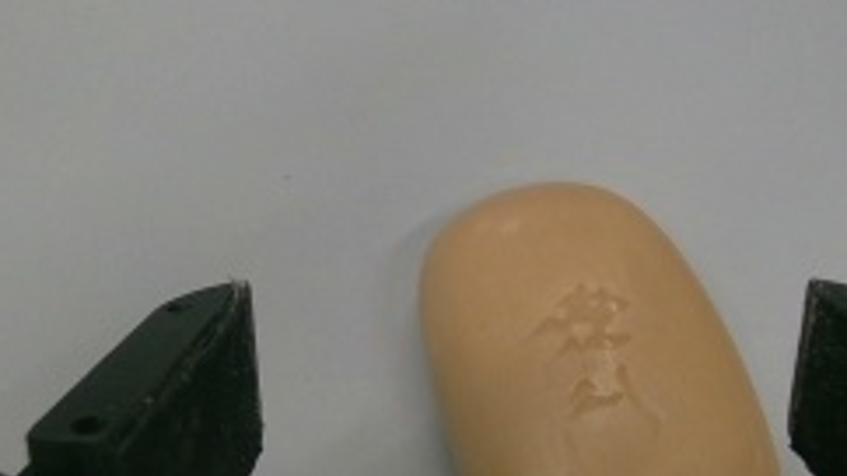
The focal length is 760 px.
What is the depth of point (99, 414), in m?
0.07
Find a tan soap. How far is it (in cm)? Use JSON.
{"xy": [610, 442], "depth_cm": 13.3}
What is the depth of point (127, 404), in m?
0.07
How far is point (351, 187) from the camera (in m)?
0.18
